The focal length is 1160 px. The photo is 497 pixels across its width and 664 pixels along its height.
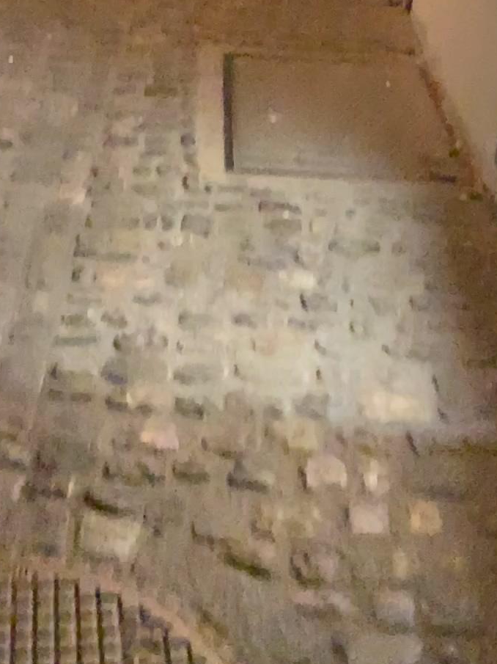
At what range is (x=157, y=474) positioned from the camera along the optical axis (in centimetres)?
195

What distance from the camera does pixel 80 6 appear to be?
4.05 meters

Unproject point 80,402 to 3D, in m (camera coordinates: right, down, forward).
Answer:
(-0.30, 0.13, 2.11)

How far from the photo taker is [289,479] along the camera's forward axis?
6.43ft

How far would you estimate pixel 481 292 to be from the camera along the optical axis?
251 centimetres

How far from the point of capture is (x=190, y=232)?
2.67m

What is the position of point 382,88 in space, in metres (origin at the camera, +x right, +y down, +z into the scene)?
(0.42, -0.75, 3.55)

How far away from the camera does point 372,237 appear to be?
2703 millimetres

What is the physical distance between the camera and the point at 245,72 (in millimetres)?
3582

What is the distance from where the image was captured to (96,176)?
9.41 ft

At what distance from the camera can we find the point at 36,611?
169 cm
